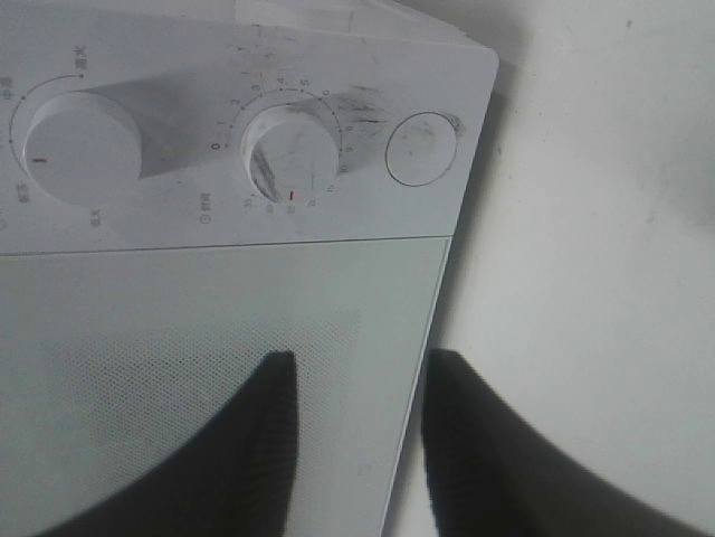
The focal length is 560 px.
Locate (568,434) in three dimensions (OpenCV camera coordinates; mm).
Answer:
(90, 80, 240)

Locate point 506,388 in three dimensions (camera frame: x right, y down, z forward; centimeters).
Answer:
(7.5, 7.1, 28.0)

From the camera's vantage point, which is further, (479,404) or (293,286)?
(293,286)

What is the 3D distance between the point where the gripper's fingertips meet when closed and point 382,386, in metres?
0.21

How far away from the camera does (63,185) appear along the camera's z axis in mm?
195

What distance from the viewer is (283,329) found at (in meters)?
0.28

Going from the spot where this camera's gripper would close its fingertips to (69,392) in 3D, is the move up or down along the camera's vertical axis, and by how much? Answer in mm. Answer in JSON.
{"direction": "down", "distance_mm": 35}

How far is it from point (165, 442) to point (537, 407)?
187 mm

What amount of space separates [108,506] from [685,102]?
0.636 feet

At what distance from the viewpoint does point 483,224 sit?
0.957ft

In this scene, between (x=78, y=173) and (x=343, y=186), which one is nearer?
(x=78, y=173)

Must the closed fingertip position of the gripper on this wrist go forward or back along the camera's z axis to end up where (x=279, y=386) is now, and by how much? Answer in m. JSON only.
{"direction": "back", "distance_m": 0.018}

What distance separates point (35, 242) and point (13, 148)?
38mm

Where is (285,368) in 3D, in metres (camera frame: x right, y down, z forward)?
(-0.014, 0.023, 0.107)

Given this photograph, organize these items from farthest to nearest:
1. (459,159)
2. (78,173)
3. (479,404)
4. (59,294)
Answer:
(459,159)
(59,294)
(78,173)
(479,404)

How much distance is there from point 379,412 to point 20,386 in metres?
0.19

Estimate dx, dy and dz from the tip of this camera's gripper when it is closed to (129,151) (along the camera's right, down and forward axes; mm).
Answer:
(-80, -64, 75)

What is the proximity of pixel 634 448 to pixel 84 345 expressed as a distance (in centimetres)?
22.8

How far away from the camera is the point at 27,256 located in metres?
0.22

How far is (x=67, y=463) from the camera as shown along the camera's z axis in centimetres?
27.5

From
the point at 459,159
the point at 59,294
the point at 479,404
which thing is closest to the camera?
the point at 479,404

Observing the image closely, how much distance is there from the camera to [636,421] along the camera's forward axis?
0.21 meters

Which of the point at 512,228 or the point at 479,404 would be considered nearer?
the point at 479,404

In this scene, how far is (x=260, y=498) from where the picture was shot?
0.09m

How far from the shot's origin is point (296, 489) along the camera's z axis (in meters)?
0.35

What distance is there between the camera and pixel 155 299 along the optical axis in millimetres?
249

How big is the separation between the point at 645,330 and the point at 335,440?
0.20 metres
